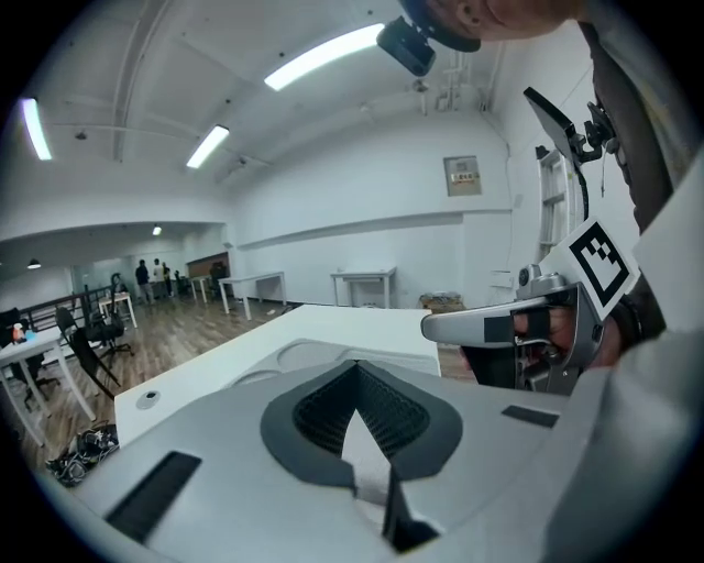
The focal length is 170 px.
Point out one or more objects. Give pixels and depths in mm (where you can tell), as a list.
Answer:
- small round fitting (146, 399)
- white desk (369, 322): 568 mm
- grey tray (288, 357): 241 mm

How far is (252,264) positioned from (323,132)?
3.160 metres

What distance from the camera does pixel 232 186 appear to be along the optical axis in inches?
131.98

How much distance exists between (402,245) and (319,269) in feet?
4.784

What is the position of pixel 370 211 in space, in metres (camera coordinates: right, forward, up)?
(0.224, 2.298, 0.968)

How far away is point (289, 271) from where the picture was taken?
316.2cm

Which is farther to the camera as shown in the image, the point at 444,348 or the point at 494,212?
the point at 494,212

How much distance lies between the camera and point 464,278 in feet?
6.589

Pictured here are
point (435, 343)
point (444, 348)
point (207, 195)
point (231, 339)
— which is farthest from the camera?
point (207, 195)

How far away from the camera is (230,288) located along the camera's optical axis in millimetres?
3976

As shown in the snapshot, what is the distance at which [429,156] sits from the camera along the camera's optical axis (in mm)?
1824

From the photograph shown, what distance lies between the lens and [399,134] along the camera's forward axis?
6.189ft

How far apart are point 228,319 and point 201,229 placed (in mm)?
3432

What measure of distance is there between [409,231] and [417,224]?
0.459ft

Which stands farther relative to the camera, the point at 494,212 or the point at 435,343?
the point at 494,212

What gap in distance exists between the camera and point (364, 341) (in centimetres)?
44.8

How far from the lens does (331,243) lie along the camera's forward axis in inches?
106.54

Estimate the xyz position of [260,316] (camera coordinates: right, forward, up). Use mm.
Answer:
(-1717, 2756, -684)
